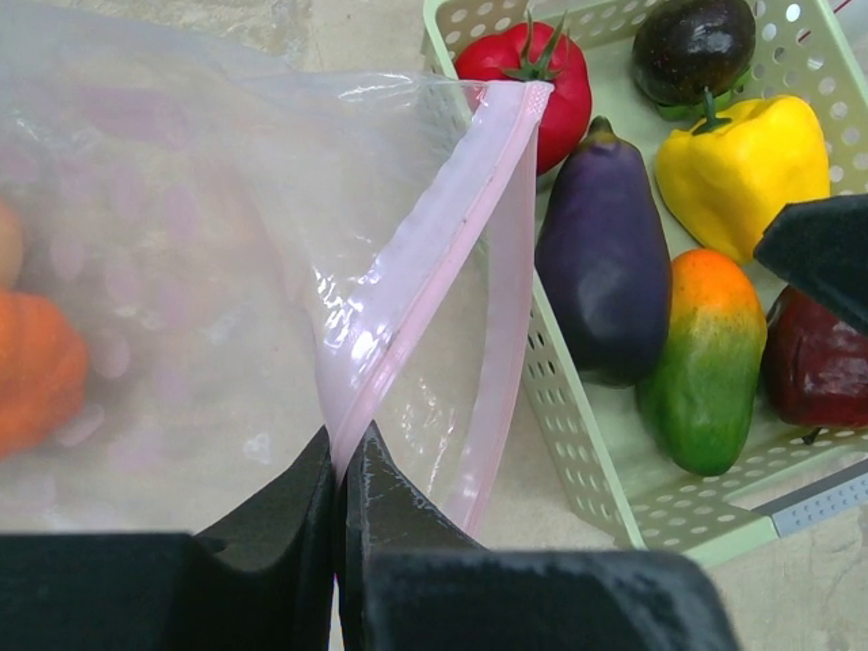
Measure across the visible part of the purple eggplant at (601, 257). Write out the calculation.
Real size ~ 12.4 cm
Edge pixels: (572, 153), (637, 380)
Apparent size = sqrt((637 - 572)**2 + (380 - 153)**2) = 236 px
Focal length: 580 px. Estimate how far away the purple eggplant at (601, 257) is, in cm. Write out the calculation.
Depth = focal length * real size / apparent size = 580 * 12.4 / 236 = 30.5 cm
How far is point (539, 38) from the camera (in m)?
0.30
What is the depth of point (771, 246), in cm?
11.7
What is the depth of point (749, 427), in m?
0.30
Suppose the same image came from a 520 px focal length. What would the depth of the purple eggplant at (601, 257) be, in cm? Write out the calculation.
Depth = focal length * real size / apparent size = 520 * 12.4 / 236 = 27.3 cm
